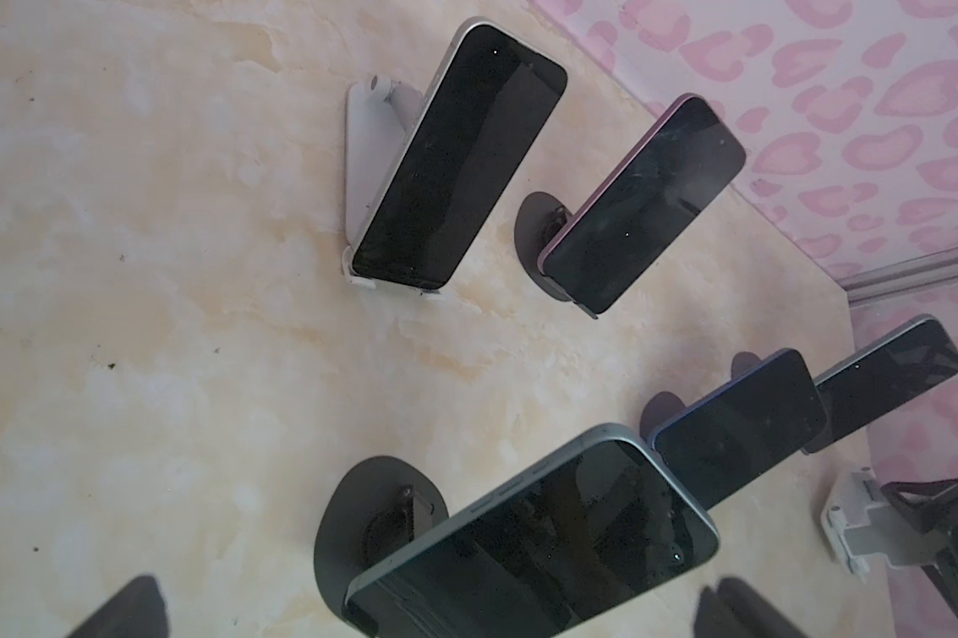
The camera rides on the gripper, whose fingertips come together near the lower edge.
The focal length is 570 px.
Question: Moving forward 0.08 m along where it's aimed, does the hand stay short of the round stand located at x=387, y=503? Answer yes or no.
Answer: yes

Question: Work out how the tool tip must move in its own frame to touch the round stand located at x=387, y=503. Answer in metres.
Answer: left: 0.021 m / down: 0.157 m / forward: 0.174 m

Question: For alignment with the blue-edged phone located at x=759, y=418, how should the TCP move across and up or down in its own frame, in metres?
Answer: right: 0.263 m / down: 0.199 m

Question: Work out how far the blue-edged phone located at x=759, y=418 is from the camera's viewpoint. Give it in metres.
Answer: 0.447 m

